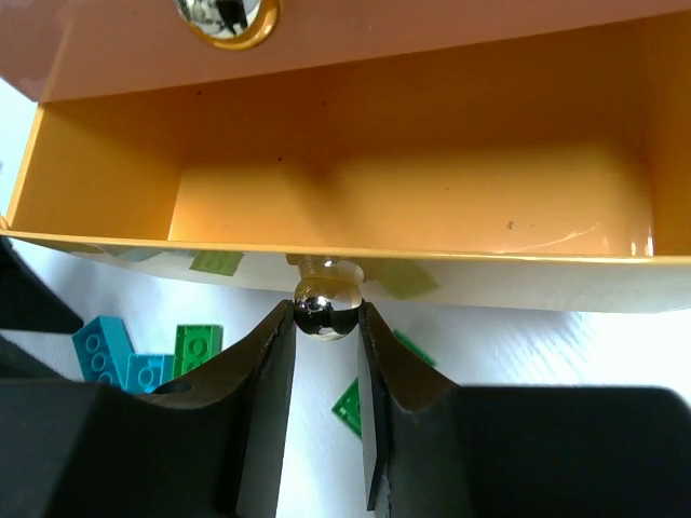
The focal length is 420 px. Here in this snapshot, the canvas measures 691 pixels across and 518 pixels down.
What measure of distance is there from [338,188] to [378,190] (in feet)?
0.07

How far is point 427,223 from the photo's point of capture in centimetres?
19.9

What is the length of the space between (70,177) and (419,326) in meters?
0.19

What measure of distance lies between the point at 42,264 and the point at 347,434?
321 millimetres

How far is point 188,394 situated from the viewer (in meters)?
0.07

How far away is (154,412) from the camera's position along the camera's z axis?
4.2 centimetres

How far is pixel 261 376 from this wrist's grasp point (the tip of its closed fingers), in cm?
6.5

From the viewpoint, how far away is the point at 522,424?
3.2cm

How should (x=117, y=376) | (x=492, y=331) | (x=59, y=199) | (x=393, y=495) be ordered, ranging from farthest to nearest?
1. (x=117, y=376)
2. (x=492, y=331)
3. (x=59, y=199)
4. (x=393, y=495)

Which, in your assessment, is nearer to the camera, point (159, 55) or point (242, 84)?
point (159, 55)

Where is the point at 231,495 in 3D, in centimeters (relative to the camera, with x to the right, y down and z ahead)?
(-1.9, 3.9, 7.1)

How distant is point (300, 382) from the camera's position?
27.8 cm

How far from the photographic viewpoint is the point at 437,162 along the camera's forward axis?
199 mm

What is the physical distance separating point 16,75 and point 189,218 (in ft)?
0.31

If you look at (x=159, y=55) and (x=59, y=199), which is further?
(x=59, y=199)

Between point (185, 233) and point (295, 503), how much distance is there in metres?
0.18

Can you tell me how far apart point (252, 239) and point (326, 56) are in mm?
111

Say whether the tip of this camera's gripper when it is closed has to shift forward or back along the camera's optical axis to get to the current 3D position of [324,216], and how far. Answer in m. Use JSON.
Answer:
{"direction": "forward", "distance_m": 0.060}

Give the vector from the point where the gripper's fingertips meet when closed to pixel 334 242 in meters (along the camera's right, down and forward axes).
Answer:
(0.001, -0.028, 0.058)

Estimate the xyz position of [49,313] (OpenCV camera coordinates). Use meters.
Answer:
(-0.228, 0.037, 0.322)

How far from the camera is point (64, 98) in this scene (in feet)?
0.48

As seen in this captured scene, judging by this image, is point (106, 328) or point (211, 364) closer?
point (211, 364)

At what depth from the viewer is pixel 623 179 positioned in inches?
6.86

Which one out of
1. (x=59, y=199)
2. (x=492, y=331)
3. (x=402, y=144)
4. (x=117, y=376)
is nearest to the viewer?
(x=59, y=199)

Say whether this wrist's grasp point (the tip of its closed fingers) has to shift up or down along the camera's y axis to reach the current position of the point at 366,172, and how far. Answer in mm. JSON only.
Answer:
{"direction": "up", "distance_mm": 62}

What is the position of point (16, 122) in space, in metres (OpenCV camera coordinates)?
(-0.346, -0.150, 0.439)

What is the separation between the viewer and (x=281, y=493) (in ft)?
0.88
